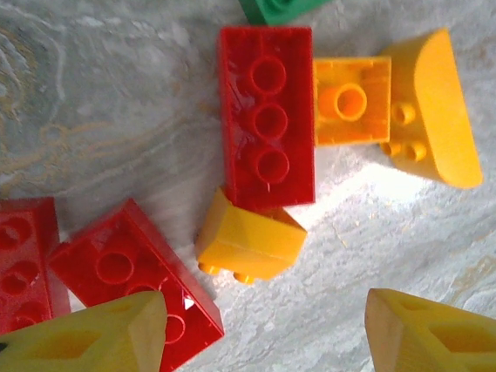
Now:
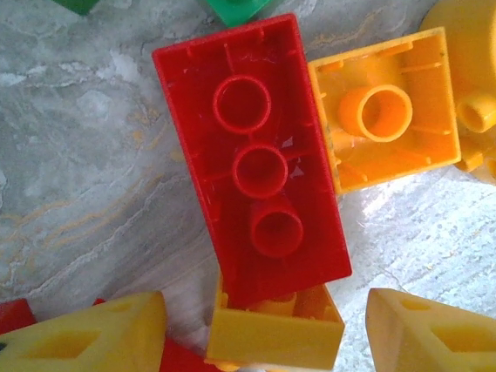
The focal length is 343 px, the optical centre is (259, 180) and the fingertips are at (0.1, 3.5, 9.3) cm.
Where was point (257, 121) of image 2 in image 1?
[275, 89]
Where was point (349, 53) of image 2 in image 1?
[336, 59]
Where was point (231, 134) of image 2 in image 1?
[257, 93]
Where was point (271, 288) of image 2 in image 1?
[260, 203]
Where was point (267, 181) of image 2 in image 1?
[272, 130]
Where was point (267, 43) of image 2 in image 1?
[291, 41]
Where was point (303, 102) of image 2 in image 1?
[306, 83]
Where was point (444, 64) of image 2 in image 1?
[388, 80]
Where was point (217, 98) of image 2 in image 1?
[254, 68]
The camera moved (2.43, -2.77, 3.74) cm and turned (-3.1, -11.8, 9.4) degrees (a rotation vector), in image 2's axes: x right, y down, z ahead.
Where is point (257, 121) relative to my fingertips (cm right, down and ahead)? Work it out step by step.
Match in image 1: (275, 89)
Lens distortion: small
With the camera's turn undone = (275, 89) rotated by (3.1, 11.8, -9.4) degrees = (330, 59)
Shift in x = 330 - 257 = 73 px
Pixels from centre = 330 - 259 = 71 px
Depth = (focal length × move right - pixels from centre × move ahead) / shift = (343 × 2.43 - 71 × 3.74) / 73 = (833.49 - 265.54) / 73 = 567.95 / 73 = 7.8 cm
Right of the camera = (x - centre x) × depth / focal length = (257 - 259) × 7.8 / 343 = 0.0 cm
Down from the camera = (y - centre y) × depth / focal length = (121 - 180) × 7.8 / 343 = -1.3 cm
From the fingertips = (right, down, depth) - fingertips = (0.0, -1.3, 7.8) - (0.1, 3.5, 9.3) = (-0.1, -4.8, -1.5) cm
Between the fingers? no
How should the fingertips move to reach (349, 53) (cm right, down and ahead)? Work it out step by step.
Match in image 1: (336, 59)
Lens distortion: small
With the camera's turn undone = (336, 59) rotated by (3.1, 11.8, -9.4) degrees = (392, 11)
Shift in x = 392 - 349 = 43 px
Pixels from centre = 392 - 259 = 133 px
Depth = (focal length × move right - pixels from centre × move ahead) / shift = (343 × 2.43 - 133 × 3.74) / 43 = (833.49 - 497.42) / 43 = 336.07 / 43 = 7.8 cm
Right of the camera = (x - centre x) × depth / focal length = (349 - 259) × 7.8 / 343 = 2.0 cm
Down from the camera = (y - centre y) × depth / focal length = (53 - 180) × 7.8 / 343 = -2.9 cm
From the fingertips = (right, down, depth) - fingertips = (2.0, -2.9, 7.8) - (0.1, 3.5, 9.3) = (1.9, -6.4, -1.5) cm
Between the fingers? no
